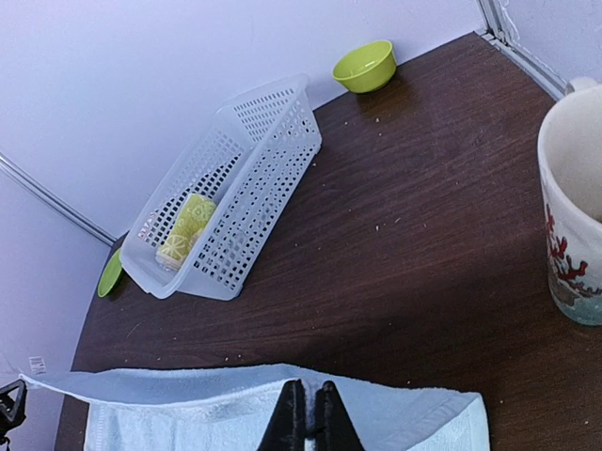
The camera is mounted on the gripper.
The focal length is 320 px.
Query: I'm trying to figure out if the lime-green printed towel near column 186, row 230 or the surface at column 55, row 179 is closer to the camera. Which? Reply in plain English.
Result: The lime-green printed towel near column 186, row 230 sits closer.
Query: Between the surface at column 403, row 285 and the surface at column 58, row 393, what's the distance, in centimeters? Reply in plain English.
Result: ~88.0 cm
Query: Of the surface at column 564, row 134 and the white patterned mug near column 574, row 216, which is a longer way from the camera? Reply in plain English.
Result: I'd go with the surface at column 564, row 134.
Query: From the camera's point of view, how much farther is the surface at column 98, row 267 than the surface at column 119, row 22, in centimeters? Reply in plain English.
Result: Around 43.9 cm, I think.
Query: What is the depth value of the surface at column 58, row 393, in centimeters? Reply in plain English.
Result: 57.3 cm from the camera.
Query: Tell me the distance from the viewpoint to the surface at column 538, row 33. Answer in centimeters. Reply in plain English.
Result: It's 31.5 cm away.
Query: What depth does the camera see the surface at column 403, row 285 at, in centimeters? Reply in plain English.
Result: Depth: 27.3 cm.
